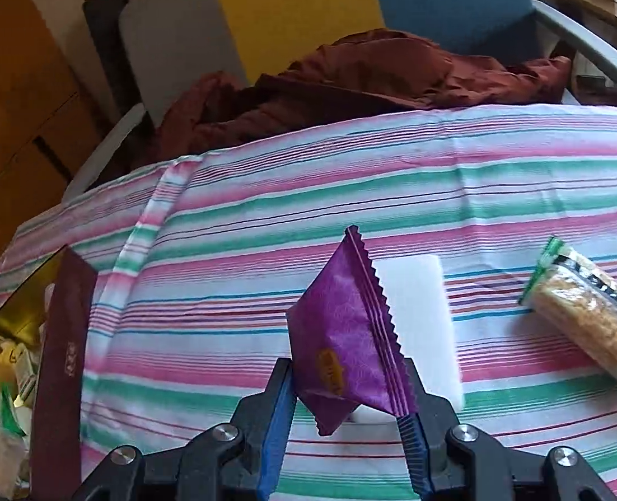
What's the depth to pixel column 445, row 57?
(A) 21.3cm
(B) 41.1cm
(B)
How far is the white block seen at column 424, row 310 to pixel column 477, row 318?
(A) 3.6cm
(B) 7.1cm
(A)
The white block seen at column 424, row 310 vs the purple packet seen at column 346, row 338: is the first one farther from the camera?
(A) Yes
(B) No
(A)
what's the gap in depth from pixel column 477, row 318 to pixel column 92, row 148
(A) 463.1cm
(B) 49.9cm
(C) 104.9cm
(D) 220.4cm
(C)
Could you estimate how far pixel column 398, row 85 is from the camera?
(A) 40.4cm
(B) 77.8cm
(A)
